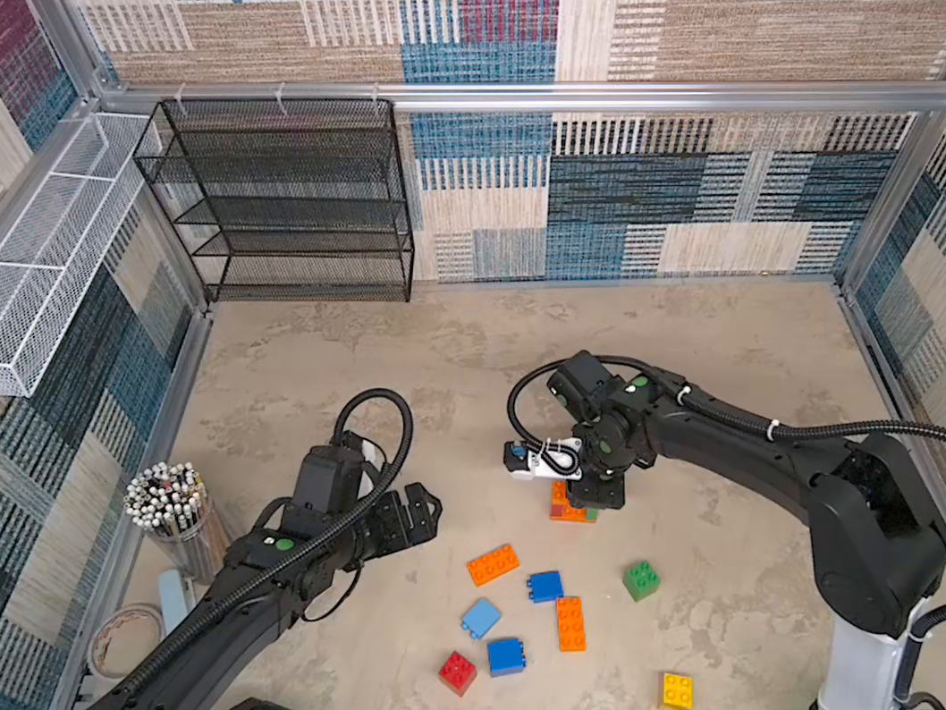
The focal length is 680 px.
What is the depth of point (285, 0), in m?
0.868
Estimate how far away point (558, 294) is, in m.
1.221
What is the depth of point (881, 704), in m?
0.610
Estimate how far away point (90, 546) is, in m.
0.939
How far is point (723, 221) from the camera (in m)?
1.190
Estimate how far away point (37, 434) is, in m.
0.836
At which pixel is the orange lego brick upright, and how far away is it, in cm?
(570, 629), 85.0 cm
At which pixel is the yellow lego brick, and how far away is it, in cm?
(679, 695), 77.1 cm
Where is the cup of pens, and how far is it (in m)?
(167, 501), 0.765 m
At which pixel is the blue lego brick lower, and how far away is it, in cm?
(507, 655), 81.8 cm
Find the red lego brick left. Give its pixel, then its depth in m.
(457, 673), 0.785 m
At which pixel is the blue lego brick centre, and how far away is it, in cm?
(546, 587), 88.6 cm
